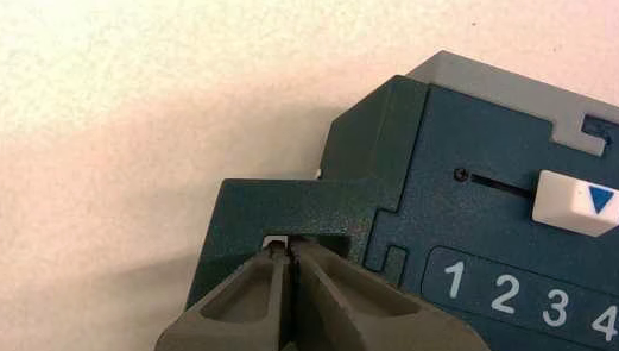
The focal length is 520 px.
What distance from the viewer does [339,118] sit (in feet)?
0.685

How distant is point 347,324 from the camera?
0.087m

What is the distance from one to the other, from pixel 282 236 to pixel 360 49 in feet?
0.398

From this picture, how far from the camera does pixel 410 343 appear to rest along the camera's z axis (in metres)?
0.082

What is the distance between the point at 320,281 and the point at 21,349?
15.9 cm

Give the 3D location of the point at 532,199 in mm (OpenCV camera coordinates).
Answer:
(61, 7, 151)

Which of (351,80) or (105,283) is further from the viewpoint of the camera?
(351,80)

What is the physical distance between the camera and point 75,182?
206 mm

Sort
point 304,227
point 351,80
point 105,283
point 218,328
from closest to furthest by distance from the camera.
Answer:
point 218,328 < point 304,227 < point 105,283 < point 351,80

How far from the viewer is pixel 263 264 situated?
11.5cm

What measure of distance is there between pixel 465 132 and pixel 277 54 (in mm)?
106

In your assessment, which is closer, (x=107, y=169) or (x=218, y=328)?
(x=218, y=328)

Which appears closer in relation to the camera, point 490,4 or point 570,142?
point 570,142

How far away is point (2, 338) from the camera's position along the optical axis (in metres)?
0.196

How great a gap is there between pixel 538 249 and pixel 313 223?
2.50 inches

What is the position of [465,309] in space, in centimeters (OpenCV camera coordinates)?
(4.2, 3.7, 14.5)

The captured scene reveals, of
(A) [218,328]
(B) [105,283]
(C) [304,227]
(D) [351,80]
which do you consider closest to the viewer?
(A) [218,328]

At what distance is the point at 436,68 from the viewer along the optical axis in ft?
0.496

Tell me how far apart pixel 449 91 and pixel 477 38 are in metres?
0.112

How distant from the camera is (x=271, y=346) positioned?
0.080 metres

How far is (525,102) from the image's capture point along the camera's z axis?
0.504ft

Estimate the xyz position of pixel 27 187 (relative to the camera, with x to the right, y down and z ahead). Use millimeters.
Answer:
(-117, 5, 202)

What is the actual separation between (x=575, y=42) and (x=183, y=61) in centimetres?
18.4
